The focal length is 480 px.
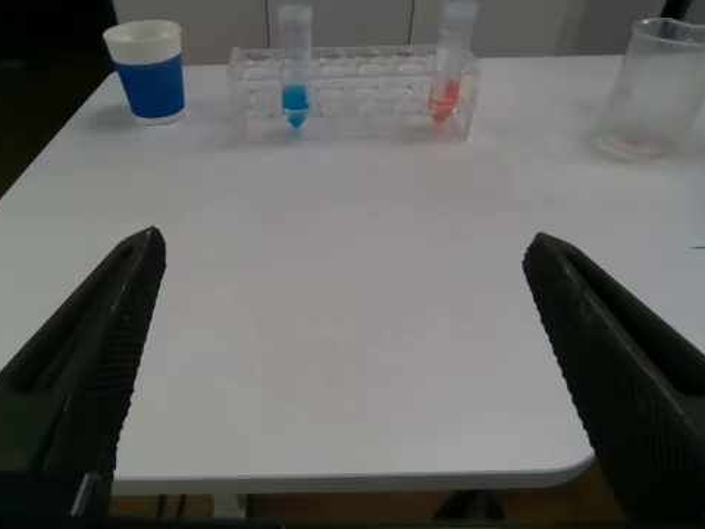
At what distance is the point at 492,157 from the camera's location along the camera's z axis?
1.543ft

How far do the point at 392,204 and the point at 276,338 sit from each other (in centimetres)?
16.8

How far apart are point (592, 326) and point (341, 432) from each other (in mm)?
175

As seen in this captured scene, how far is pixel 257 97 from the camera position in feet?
1.522

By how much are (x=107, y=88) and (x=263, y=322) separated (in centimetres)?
45.9

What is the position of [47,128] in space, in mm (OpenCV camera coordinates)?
(-1476, -660, 2140)

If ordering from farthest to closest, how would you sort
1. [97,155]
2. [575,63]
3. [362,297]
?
[575,63], [97,155], [362,297]

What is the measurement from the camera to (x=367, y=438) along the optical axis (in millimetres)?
243

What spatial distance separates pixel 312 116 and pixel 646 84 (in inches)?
11.70

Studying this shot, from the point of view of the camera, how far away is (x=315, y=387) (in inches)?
10.38

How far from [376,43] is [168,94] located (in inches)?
39.36

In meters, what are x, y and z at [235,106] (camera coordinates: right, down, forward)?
(-0.116, -0.157, 0.460)

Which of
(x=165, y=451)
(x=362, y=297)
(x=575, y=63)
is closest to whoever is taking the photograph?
(x=165, y=451)

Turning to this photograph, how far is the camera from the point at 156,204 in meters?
0.389

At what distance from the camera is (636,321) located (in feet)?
0.303

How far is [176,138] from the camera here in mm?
481

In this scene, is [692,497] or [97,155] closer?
[692,497]

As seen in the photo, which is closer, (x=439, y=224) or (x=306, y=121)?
(x=439, y=224)

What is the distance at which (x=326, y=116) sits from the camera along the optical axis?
0.472m

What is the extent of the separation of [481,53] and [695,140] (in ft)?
2.765

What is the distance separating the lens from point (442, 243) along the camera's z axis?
0.367m

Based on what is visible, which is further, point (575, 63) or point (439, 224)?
point (575, 63)

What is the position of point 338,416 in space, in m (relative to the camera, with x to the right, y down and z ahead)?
(-0.008, 0.080, 0.251)
